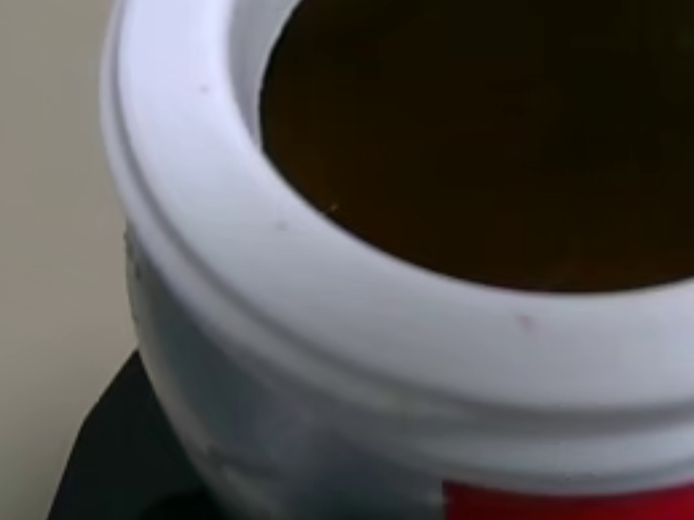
> Tell me the distance from the viewpoint to the point at <172, 57>. (in inches)
2.7
> Please estimate how far the point at <451, 36> lies from the point at <172, 57>. (in inches)
1.1
> Compare the point at <451, 36> with the point at <121, 89>: which one is closer to the camera?
point at <121, 89>
> So how far away from us is the point at <210, 130> in this picture? (in inches)
2.6
> Depth estimate for the point at <539, 44>, please. (in inches)
3.5
> The point at <462, 457> — depth? (in inches)
2.4
